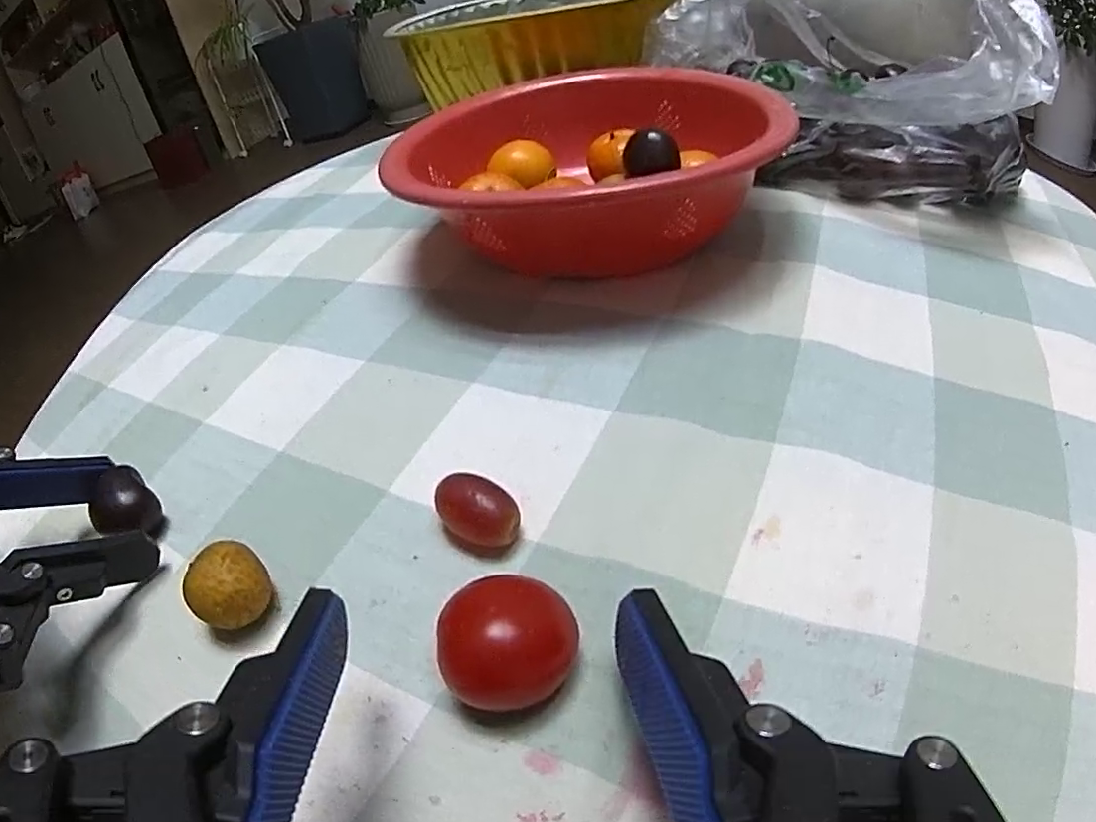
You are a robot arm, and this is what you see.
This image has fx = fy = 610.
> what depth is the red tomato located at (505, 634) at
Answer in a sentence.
It's roughly 0.124 meters from the lens.
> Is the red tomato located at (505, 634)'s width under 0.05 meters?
Yes.
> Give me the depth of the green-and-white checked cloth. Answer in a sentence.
The green-and-white checked cloth sits about 0.144 meters away.
